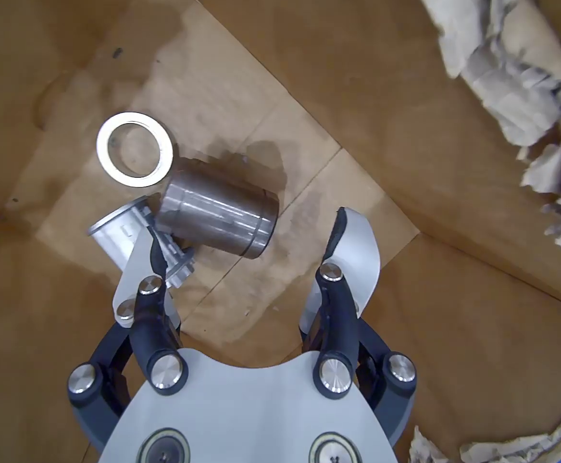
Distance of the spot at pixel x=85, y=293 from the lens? 6.8 in
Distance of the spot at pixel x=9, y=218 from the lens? 5.9 in
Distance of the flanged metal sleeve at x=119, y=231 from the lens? 5.4 in
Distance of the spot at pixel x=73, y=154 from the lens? 5.7 in
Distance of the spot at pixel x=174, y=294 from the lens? 7.9 in
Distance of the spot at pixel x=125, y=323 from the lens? 2.9 in
